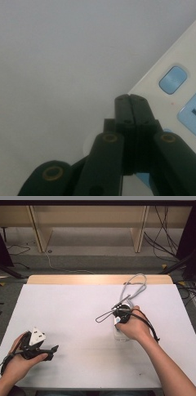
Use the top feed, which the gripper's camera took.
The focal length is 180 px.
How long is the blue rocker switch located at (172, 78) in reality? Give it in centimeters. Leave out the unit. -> 1.9
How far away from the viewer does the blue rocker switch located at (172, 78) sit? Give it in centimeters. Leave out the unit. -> 11.3
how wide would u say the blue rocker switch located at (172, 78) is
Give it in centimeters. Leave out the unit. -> 1.1
